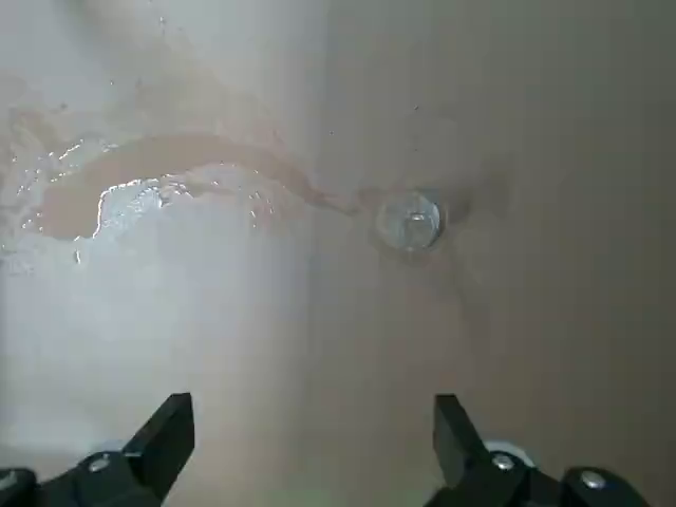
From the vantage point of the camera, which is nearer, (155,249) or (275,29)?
(275,29)

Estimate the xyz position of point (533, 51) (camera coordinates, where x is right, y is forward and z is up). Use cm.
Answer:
(26.1, 54.4, 27.4)

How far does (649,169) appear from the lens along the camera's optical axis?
0.55m

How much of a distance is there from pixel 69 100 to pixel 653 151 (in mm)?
838

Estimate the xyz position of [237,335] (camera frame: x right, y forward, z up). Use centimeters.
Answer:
(-16.0, 64.1, -12.6)

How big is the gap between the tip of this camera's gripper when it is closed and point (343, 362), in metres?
0.49

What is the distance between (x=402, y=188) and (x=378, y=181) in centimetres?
3.6

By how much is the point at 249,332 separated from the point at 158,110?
1.178 feet

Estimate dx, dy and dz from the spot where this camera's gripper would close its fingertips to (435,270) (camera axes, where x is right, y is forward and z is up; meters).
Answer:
(0.149, 0.444, 0.032)

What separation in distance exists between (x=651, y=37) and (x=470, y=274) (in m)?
0.38

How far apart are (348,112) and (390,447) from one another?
1.694 ft

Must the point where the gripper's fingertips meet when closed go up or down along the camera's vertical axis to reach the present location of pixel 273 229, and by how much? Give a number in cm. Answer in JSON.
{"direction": "up", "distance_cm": 9.3}

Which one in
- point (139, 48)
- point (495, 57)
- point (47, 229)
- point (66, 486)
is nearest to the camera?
point (66, 486)

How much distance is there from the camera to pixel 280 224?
0.61 meters

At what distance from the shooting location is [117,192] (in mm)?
623

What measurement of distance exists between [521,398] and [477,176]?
341 mm

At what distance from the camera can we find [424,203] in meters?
0.59

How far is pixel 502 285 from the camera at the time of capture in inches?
23.41

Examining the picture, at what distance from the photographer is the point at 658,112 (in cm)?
54.2

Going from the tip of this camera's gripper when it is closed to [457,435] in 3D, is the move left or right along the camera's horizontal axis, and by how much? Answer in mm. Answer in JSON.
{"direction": "right", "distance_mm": 41}

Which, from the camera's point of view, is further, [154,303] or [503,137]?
[154,303]

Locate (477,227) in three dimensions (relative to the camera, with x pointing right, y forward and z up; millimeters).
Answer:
(198, 585, 40)

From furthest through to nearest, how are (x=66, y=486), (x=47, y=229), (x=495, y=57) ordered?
(x=47, y=229), (x=495, y=57), (x=66, y=486)

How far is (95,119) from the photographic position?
24.01 inches

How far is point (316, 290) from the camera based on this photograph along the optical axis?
61.9cm

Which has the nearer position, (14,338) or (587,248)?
(587,248)

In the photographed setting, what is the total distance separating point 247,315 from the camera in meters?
0.63
